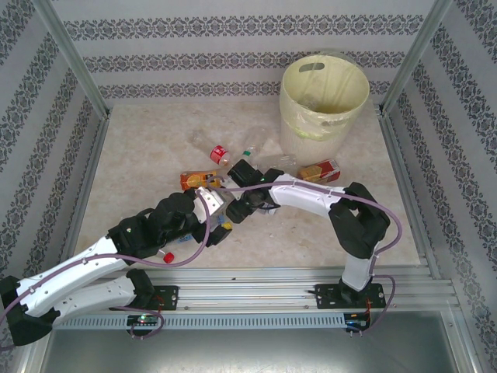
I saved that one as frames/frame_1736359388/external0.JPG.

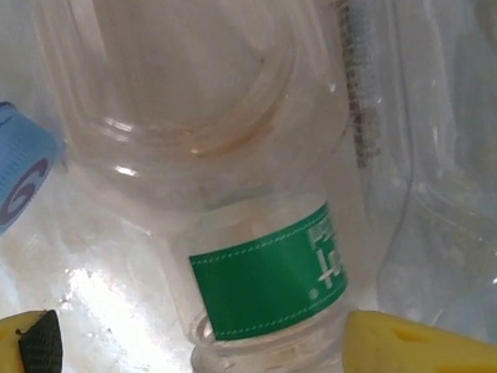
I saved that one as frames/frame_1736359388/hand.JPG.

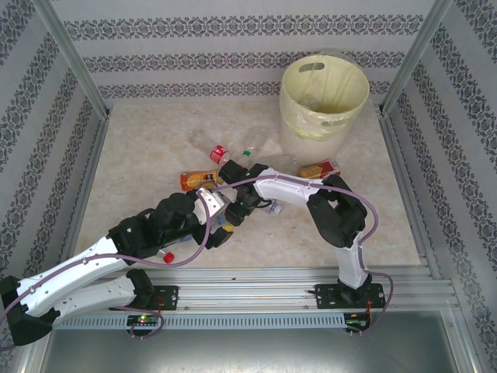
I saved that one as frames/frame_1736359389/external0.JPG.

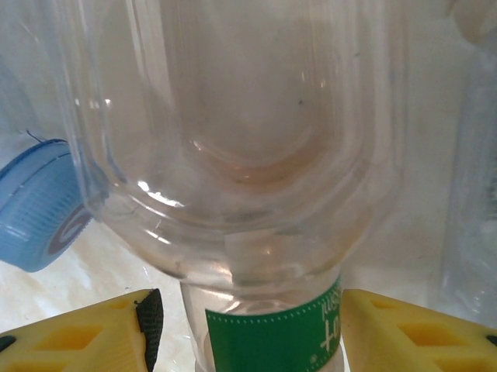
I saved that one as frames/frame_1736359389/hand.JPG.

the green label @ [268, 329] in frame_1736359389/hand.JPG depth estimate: 62 millimetres
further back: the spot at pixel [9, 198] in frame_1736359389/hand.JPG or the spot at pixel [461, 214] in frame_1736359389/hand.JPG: The spot at pixel [461, 214] in frame_1736359389/hand.JPG
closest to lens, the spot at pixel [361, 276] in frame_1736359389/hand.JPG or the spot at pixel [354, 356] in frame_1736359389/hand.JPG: The spot at pixel [354, 356] in frame_1736359389/hand.JPG
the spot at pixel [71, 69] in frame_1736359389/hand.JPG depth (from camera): 98 millimetres
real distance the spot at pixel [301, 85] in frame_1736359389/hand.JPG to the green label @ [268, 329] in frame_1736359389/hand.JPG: 69 millimetres
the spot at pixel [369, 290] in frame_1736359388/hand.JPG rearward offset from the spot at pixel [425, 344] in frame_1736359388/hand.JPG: 67 millimetres
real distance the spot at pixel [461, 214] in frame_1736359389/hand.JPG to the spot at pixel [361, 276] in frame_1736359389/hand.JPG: 38 millimetres
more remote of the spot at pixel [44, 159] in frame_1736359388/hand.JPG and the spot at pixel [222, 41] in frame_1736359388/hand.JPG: The spot at pixel [222, 41] in frame_1736359388/hand.JPG
